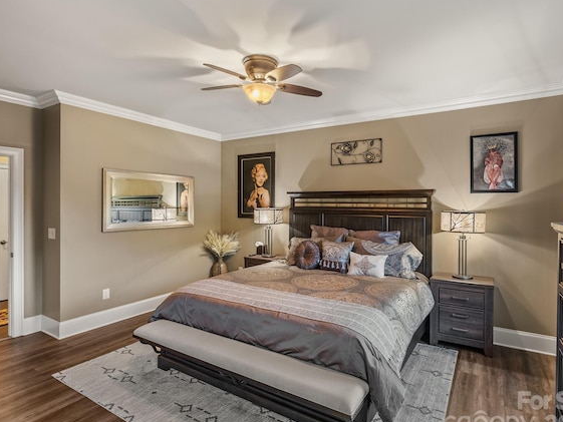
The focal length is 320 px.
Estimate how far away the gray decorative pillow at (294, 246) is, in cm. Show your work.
Endpoints: (306, 237), (288, 264)
Actual size ≈ 42.6 cm
Size in the image = √((306 − 288)² + (264 − 237)²) = 32 px
Depth = focal length × actual size ÷ size in the image = 320 × 42.6 ÷ 32 = 426.0 cm
